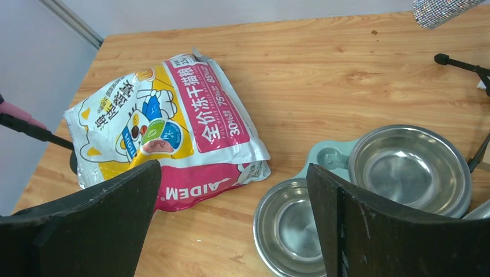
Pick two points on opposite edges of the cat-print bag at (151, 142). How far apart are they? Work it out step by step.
Physical size ≈ 28.3 cm
Edge pixels: (78, 170), (244, 108)
Size in pixels = √((244 - 78)² + (170 - 108)²) = 177 px
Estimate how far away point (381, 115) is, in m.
0.407
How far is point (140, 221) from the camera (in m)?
0.119
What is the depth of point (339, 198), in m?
0.096
